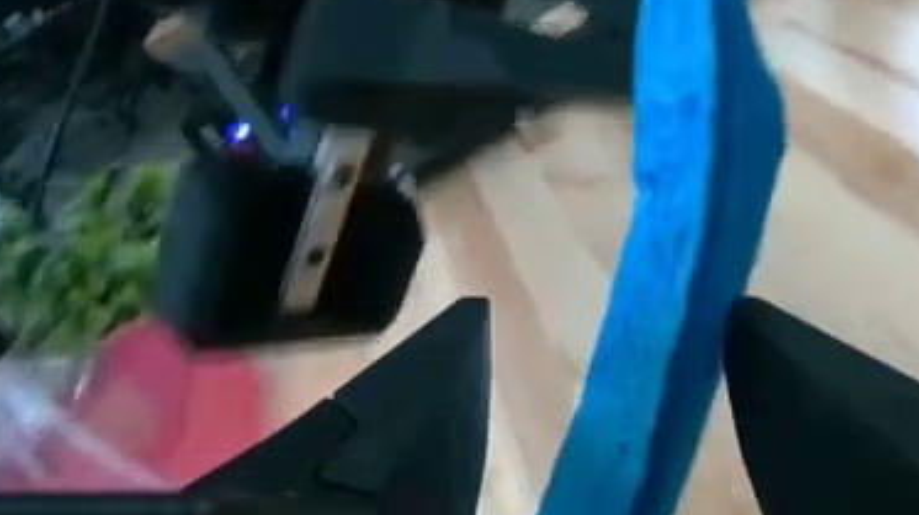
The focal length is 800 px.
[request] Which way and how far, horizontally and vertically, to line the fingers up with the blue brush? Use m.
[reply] right: 0.01; up: 0.03
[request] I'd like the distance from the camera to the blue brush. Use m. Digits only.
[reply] 0.09
